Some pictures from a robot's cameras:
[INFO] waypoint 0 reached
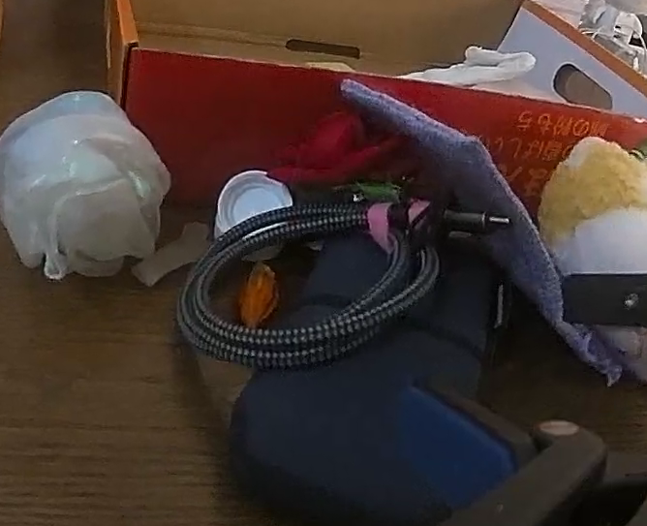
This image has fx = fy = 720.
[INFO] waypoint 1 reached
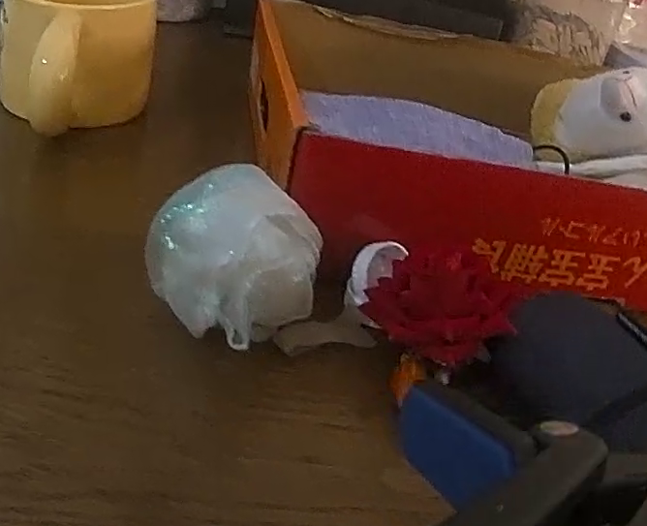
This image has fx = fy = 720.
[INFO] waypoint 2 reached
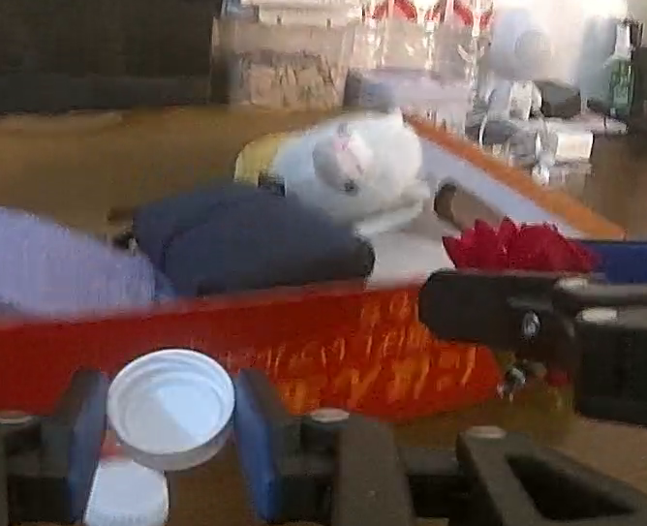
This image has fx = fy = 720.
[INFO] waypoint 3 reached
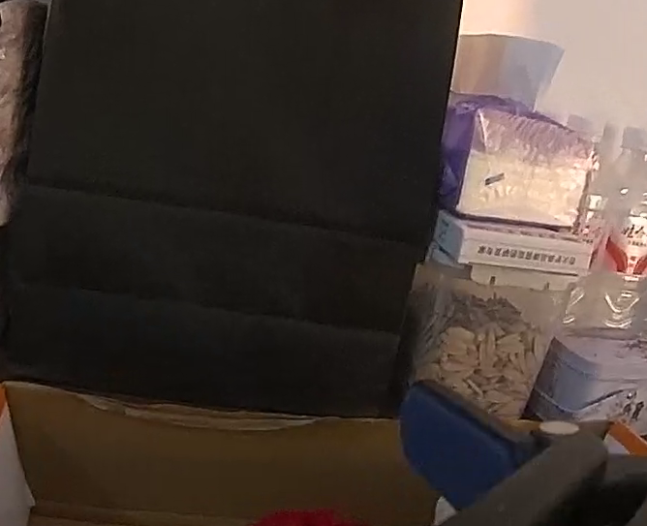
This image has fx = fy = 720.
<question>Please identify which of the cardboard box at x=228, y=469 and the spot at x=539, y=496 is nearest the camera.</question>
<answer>The spot at x=539, y=496 is closer to the camera.</answer>
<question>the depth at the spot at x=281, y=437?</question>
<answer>Its depth is about 33cm.</answer>
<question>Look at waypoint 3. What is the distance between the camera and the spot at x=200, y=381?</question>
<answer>About 47cm from the camera.</answer>
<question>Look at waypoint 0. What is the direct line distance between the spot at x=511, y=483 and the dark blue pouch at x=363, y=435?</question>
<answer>Somewhere around 12cm.</answer>
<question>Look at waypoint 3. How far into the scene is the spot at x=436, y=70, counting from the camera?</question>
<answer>It's roughly 44cm from the lens.</answer>
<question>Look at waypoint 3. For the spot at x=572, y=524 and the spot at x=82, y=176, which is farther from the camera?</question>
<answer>I think the spot at x=82, y=176.</answer>
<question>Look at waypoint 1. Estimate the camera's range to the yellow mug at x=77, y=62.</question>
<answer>I'd estimate 38cm.</answer>
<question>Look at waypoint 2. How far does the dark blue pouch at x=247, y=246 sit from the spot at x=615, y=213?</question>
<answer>Around 40cm.</answer>
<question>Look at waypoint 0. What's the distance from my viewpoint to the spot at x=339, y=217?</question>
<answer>27cm from the camera.</answer>
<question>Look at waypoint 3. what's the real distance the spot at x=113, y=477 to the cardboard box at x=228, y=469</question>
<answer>Straight line: 5cm.</answer>
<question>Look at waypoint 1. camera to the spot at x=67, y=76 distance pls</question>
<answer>Looks like 35cm.</answer>
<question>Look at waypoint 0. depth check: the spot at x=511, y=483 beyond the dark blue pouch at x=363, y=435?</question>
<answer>No</answer>
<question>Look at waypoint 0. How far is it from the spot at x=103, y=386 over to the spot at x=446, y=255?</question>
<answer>Straight line: 13cm.</answer>
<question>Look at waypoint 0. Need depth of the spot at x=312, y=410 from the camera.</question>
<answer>Looks like 21cm.</answer>
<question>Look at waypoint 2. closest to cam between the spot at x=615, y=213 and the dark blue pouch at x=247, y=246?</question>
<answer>Should be the dark blue pouch at x=247, y=246.</answer>
